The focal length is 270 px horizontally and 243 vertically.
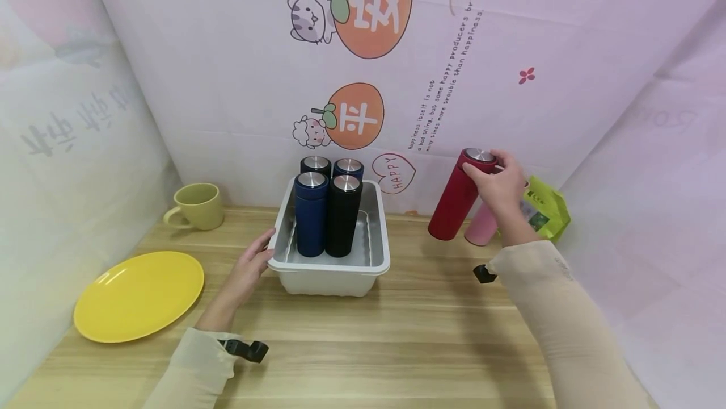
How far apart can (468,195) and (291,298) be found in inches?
16.50

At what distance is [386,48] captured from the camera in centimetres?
47.7

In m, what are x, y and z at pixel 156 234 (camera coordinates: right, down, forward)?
(-0.469, 0.081, 0.634)

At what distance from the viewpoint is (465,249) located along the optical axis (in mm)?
700

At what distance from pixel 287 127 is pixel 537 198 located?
617 mm

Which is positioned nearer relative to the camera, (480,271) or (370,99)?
(480,271)

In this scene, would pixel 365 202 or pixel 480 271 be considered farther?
pixel 365 202

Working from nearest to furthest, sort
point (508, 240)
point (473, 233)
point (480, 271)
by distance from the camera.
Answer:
point (508, 240) → point (480, 271) → point (473, 233)

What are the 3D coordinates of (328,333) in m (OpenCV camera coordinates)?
(-0.049, 0.259, 0.483)

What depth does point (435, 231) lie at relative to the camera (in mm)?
600

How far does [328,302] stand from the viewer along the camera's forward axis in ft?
1.777

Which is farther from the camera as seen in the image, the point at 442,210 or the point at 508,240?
the point at 442,210

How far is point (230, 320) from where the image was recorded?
1.328 feet

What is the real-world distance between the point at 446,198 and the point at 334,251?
28.2cm

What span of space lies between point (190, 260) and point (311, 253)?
0.780 feet

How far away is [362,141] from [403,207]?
0.902ft

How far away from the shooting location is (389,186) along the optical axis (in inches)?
28.11

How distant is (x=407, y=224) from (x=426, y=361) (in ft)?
1.183

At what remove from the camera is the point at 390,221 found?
0.733 meters

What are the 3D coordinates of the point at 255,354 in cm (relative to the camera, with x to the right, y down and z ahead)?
(-14.7, 24.4, 39.4)

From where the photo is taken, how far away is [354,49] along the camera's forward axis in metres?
0.478

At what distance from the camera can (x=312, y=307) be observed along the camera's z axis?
1.730 ft

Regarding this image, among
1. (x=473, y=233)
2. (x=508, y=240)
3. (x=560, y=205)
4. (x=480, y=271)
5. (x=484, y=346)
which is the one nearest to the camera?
(x=508, y=240)
